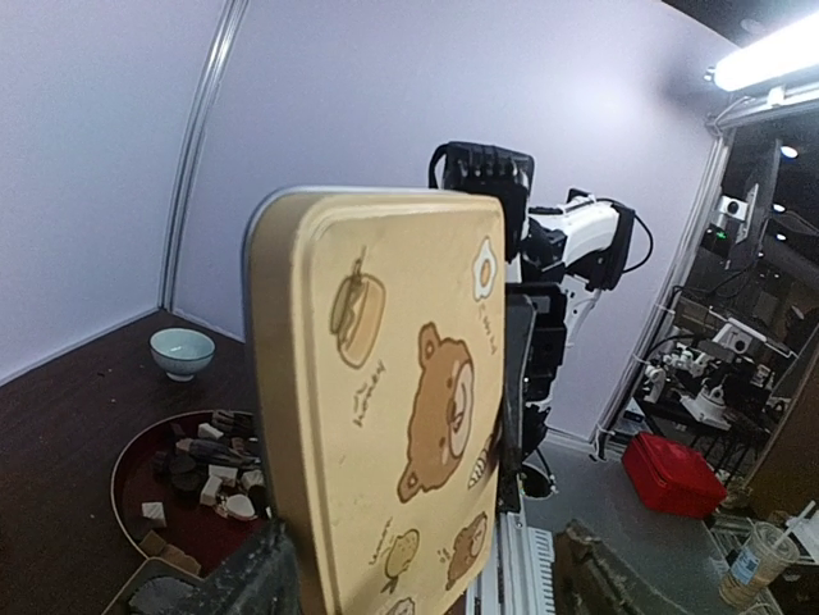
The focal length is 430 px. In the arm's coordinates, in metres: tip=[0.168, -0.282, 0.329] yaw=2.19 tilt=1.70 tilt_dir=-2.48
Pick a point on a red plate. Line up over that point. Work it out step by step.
Red plate: pixel (209, 537)
Where the gripper would land: below the picture
Gap right in the picture ≈ -0.150 m
Gap up in the picture ≈ 0.226 m
Picture right, in the arm's axes = (cos(yaw), sin(yaw)) = (cos(2.19), sin(2.19)) = (-0.580, 0.814)
Picture up, in the arm's axes = (-sin(yaw), cos(yaw)) = (-0.814, -0.580)
Move = gap right × picture right + gap up × picture up = -0.150 × (-0.580, 0.814) + 0.226 × (-0.814, -0.580) = (-0.097, -0.253) m
Goal = tip + move = (0.168, -0.282) + (-0.097, -0.253) = (0.071, -0.535) m
Distance to move = √((-0.097)² + (-0.253)²) = 0.271 m
Already lined up (within 0.02 m)? 0.271 ≥ 0.02, so no
